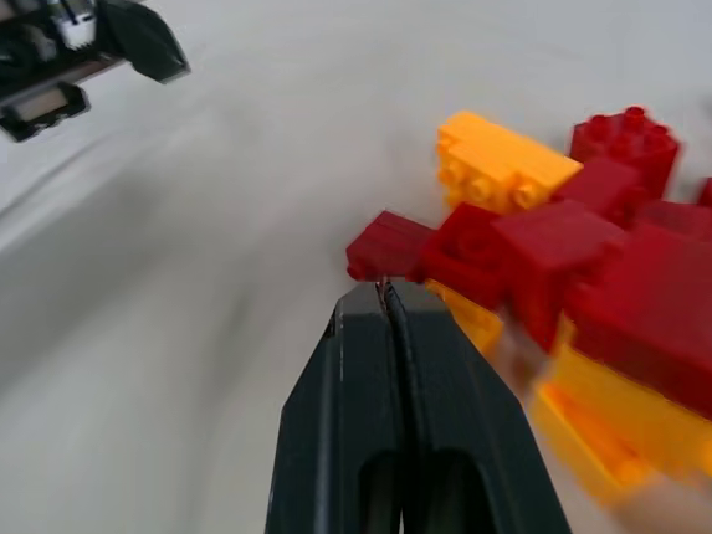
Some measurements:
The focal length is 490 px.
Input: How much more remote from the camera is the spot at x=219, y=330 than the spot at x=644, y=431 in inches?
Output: around 3.2 inches
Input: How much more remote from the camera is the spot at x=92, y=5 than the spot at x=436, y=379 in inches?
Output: around 5.1 inches
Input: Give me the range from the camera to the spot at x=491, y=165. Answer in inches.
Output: around 7.4 inches
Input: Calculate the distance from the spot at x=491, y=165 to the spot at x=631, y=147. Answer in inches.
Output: around 2.2 inches
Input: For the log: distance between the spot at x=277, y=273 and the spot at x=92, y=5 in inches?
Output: around 5.2 inches
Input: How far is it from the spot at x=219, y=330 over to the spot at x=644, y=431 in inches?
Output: around 5.7 inches
